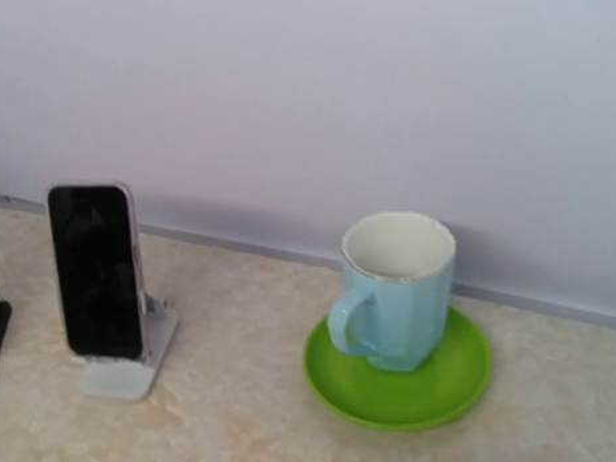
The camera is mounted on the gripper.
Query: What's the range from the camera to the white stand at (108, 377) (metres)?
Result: 0.585
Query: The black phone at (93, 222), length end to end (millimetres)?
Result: 142
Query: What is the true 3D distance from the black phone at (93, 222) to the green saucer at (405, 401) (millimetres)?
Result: 280
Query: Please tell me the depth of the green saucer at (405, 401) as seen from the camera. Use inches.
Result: 20.4
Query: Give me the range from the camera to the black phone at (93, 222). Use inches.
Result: 20.3
